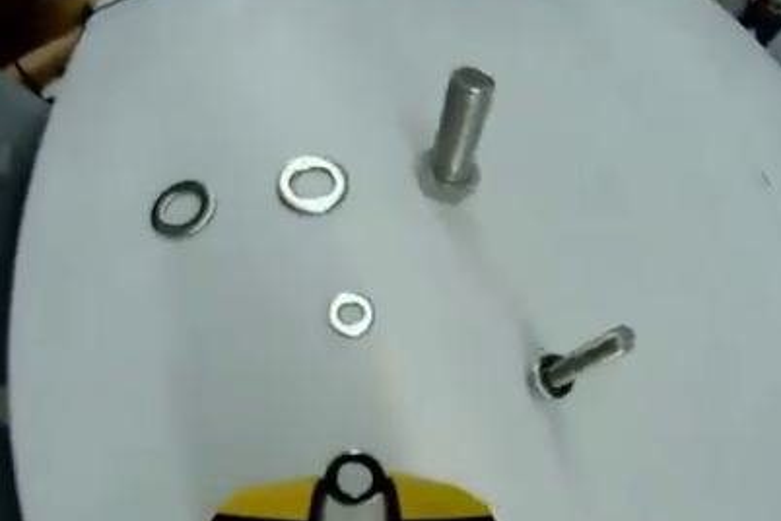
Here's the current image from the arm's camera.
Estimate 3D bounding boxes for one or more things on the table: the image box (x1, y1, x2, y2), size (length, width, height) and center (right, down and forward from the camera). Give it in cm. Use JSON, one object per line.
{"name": "silver metal bolt", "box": [528, 325, 635, 399], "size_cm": [1.7, 1.4, 5.8], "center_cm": [6.9, 3.6, 13.7]}
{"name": "silver metal bolt", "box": [418, 66, 495, 204], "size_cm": [3.2, 2.0, 6.5], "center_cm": [2.8, -5.5, 17.9]}

